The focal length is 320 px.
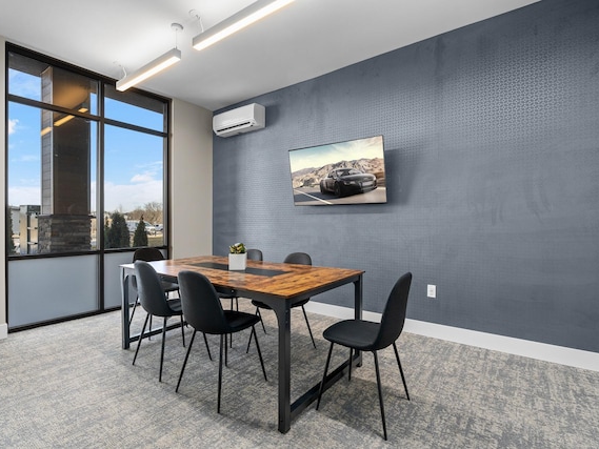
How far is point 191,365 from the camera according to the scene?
272cm

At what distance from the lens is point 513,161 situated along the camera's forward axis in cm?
291

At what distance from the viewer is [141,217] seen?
4.80 metres

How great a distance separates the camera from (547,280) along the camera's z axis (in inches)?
109

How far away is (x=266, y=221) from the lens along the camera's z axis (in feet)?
16.0

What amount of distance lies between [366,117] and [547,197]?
6.64ft

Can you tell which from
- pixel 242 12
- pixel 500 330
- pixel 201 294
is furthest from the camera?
pixel 500 330

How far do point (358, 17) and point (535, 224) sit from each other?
2.48 m

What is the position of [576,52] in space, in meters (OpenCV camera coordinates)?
(2.32, -1.44, 2.64)

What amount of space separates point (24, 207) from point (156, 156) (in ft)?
5.85

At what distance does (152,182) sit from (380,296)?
3.70 metres

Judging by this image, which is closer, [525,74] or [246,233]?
[525,74]

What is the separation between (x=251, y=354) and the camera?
2.92m

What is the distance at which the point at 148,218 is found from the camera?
16.0 feet

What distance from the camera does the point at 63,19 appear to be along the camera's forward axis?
121 inches

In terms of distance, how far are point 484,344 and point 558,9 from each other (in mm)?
3033

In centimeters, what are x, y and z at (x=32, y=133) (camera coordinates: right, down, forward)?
(-307, -105, 378)

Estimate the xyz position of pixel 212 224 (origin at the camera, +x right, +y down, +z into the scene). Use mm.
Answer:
(-1514, 0, 5637)

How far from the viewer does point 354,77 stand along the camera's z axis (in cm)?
393

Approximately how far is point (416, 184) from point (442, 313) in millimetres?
1387

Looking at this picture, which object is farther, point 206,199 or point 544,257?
point 206,199

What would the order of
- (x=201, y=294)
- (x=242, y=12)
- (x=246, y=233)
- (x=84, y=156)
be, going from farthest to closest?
(x=246, y=233) → (x=84, y=156) → (x=242, y=12) → (x=201, y=294)

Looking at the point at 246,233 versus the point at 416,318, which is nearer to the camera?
the point at 416,318
